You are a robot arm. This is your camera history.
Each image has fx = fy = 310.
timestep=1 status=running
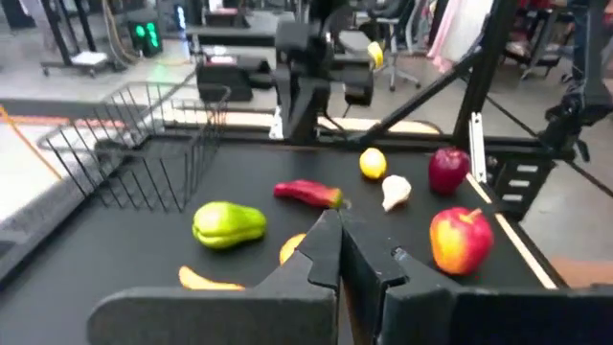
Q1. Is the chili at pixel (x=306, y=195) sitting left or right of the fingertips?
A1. The answer is left.

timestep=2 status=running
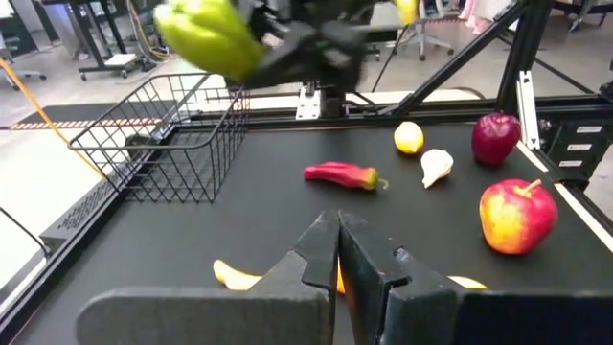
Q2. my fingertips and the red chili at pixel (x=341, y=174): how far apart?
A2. Approximately 15.4in.

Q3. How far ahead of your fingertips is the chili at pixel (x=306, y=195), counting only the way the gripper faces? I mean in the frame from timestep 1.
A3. It's 15.5in.

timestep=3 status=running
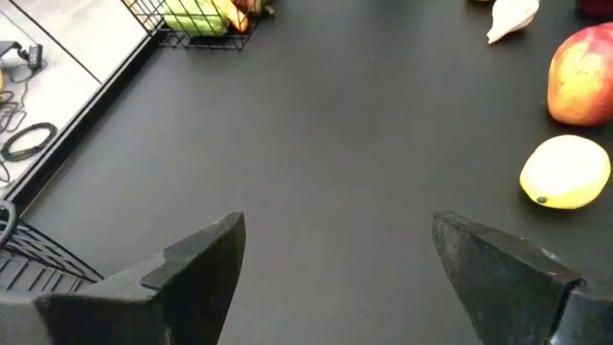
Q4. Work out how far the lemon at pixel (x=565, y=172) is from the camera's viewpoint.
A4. That's 9.3in.

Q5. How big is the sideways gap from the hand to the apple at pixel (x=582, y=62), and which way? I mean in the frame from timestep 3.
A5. 8.7in to the right to line up with the apple at pixel (x=582, y=62).

